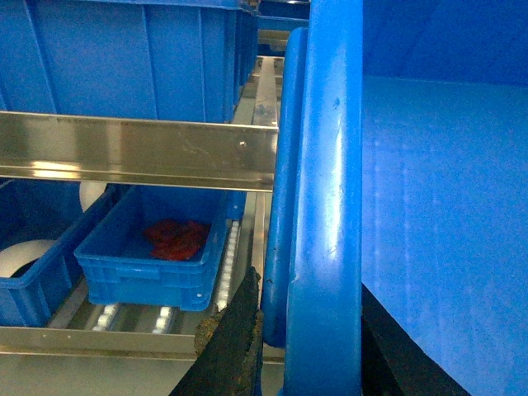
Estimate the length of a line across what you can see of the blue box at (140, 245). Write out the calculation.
Real size ~ 34.8 cm
Opposite edges: (84, 241), (221, 251)
Size in the image = sqrt((221 - 84)**2 + (251 - 241)**2) = 137 px
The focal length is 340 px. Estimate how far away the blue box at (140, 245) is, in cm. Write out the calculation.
Distance from the camera = focal length * real size / size in the image = 340 * 34.8 / 137 = 86.4 cm
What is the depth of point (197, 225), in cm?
117.3
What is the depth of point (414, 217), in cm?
24.3
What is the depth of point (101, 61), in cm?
41.8
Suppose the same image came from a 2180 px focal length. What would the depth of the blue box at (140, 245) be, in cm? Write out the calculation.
Distance from the camera = focal length * real size / size in the image = 2180 * 34.8 / 137 = 553.8 cm
